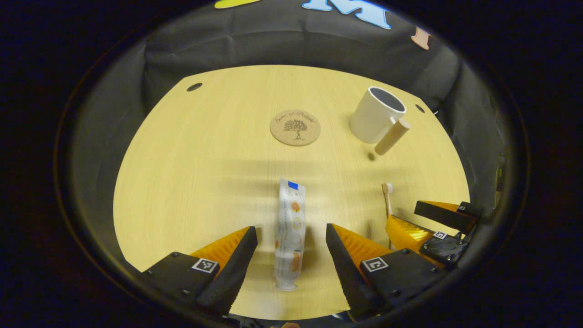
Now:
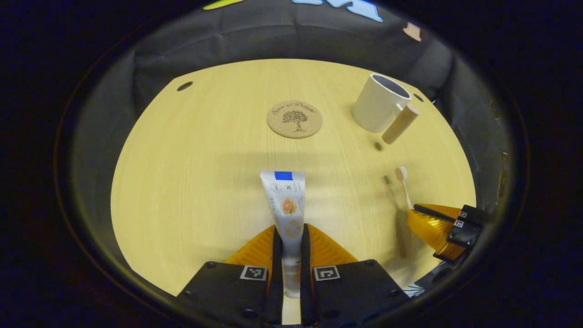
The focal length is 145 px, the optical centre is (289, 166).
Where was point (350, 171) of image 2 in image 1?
[341, 178]
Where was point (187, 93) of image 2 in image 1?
[196, 94]
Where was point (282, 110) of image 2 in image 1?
[284, 119]
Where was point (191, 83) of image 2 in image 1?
[200, 84]
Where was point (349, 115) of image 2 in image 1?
[346, 125]
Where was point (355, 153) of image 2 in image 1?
[347, 162]
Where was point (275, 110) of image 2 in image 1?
[278, 118]
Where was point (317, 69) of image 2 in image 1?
[321, 78]
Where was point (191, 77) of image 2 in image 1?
[200, 78]
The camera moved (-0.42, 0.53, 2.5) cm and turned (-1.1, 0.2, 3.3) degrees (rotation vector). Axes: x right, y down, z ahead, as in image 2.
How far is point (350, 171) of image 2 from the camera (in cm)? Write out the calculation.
Same point in image 1: (341, 178)
Lens distortion: small
With the camera's turn undone = (341, 178) rotated by (1.1, -0.2, -3.3) degrees = (341, 172)
Disparity in x = 341 - 350 = -9 px, too small to triangulate
Depth by eye ~ 20.5 cm
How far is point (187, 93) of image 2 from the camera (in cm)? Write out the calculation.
Same point in image 1: (196, 94)
Lens distortion: too large to triangulate
Depth by eye ~ 29.6 cm
